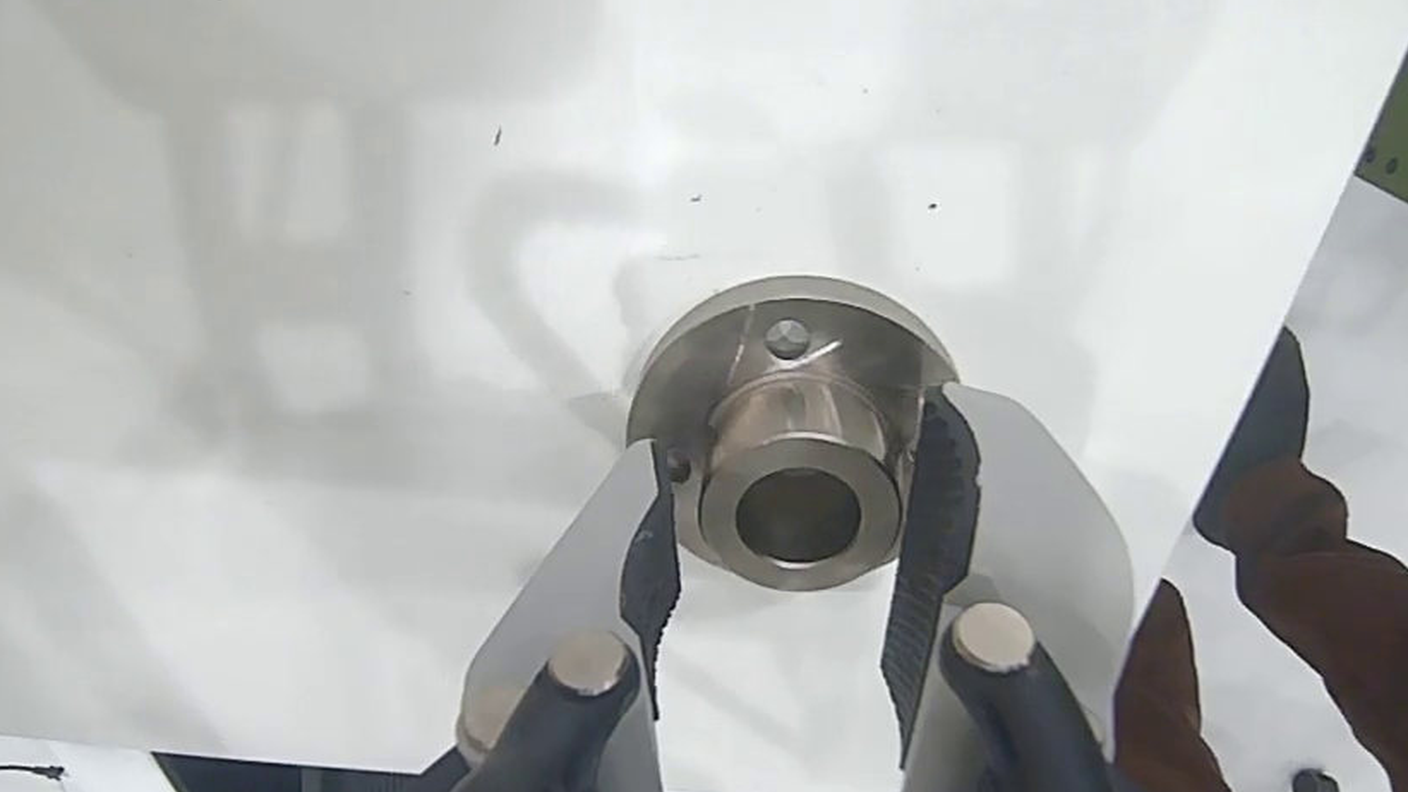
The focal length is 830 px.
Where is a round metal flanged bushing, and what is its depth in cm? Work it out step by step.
Location: (782, 402)
Edges: (732, 570), (831, 279)
Size in the image = √((831 - 732)² + (570 - 279)²) = 307 px
Actual size ≈ 4.8 cm
Distance from the camera = focal length × actual size / size in the image = 830 × 4.8 / 307 = 13.0 cm
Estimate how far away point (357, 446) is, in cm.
14.0
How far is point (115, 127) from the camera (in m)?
0.109
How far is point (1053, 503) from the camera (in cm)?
10.3
